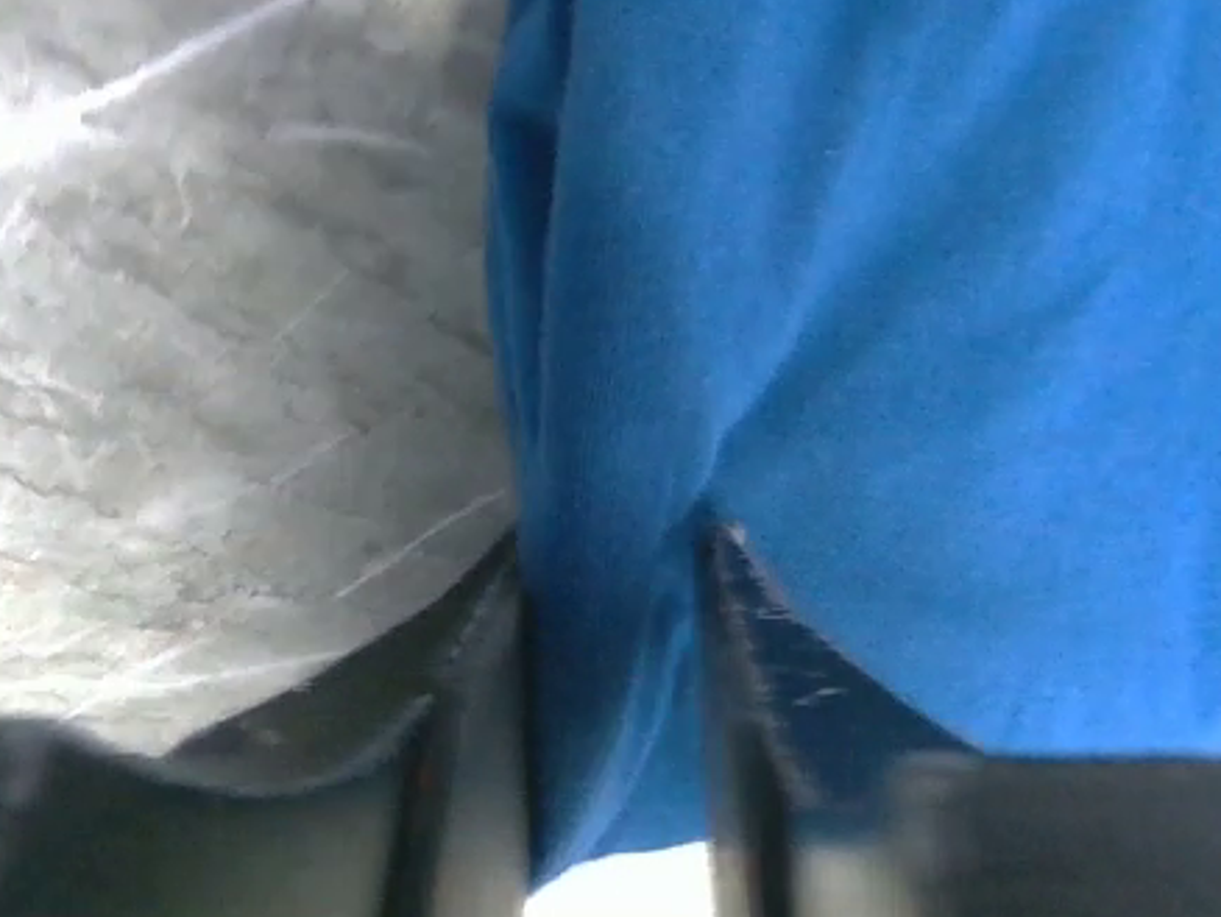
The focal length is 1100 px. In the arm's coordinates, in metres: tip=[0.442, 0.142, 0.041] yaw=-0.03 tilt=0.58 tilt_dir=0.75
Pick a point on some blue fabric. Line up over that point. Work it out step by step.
Blue fabric: at (1027, 143)
Spot straight below the gripper: (624, 543)
Offset right in the picture ≈ 0.060 m
Offset up in the picture ≈ 0.050 m
Picture right, in the arm's axes = (cos(yaw), sin(yaw)) = (cos(-0.03), sin(-0.03)) = (1.000, -0.030)
Picture up, in the arm's axes = (-sin(yaw), cos(yaw)) = (0.030, 1.000)
Move = offset right × picture right + offset up × picture up = 0.060 × (1.000, -0.030) + 0.050 × (0.030, 1.000) = (0.061, 0.048) m
Target = tip + move = (0.442, 0.142) + (0.061, 0.048) = (0.503, 0.190) m
Distance to move = √(0.061² + 0.048²) = 0.078 m
Lined up to begin with (within 0.02 m)? 0.078 ≥ 0.02, so no
